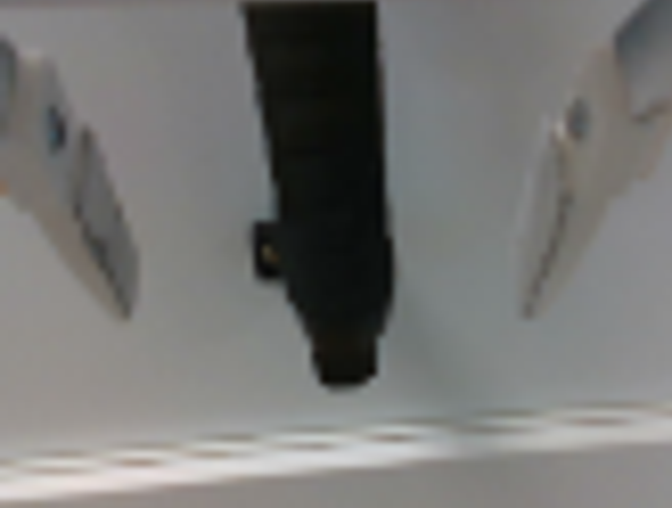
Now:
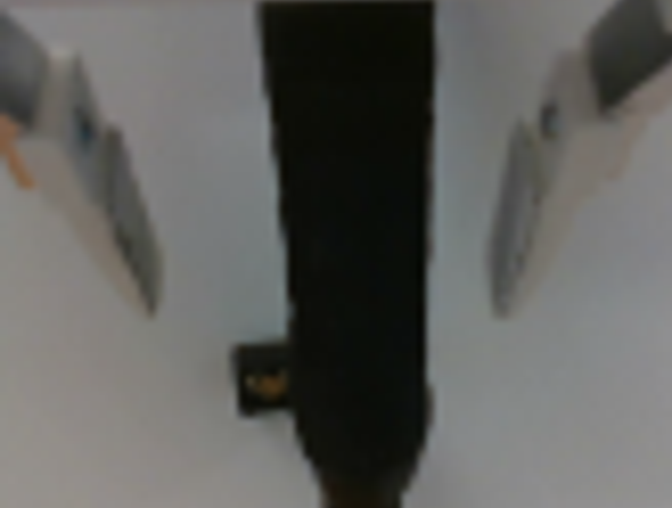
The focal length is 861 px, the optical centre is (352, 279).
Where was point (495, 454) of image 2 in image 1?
[491, 326]
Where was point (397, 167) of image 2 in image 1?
[343, 56]
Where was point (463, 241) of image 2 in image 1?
[453, 130]
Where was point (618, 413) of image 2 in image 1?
[605, 292]
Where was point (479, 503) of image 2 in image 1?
[478, 370]
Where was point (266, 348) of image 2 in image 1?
[280, 224]
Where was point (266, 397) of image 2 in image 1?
[280, 266]
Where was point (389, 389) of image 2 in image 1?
[351, 246]
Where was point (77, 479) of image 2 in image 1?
[127, 333]
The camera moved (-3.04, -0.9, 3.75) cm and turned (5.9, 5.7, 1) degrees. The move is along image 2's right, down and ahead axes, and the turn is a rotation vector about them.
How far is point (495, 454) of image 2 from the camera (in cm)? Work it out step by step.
Same point in image 1: (491, 326)
Lens distortion: small
Without the rotation = (491, 326) rotated by (-5.9, -5.7, -1) degrees = (407, 413)
Shift in x = 407 − 495 = -88 px
Pixels from centre = 407 − 352 = 55 px
Depth = (focal length × move right − pixels from centre × move ahead) ÷ shift = (861 × (-3.04) − 55 × 3.75) ÷ (-88) = (-2617.44 − 206.25) ÷ (-88) = -2823.69 ÷ (-88) = 32.1 cm
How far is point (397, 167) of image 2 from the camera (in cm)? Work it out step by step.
Same point in image 1: (343, 56)
Lens distortion: small
Without the rotation = (343, 56) rotated by (-5.9, -5.7, -1) degrees = (255, 148)
Shift in x = 255 − 397 = -142 px
Pixels from centre = 255 − 352 = -97 px
Depth = (focal length × move right − pixels from centre × move ahead) ÷ shift = (861 × (-3.04) − (-97) × 3.75) ÷ (-142) = (-2617.44 − (-363.75)) ÷ (-142) = -2253.69 ÷ (-142) = 15.9 cm
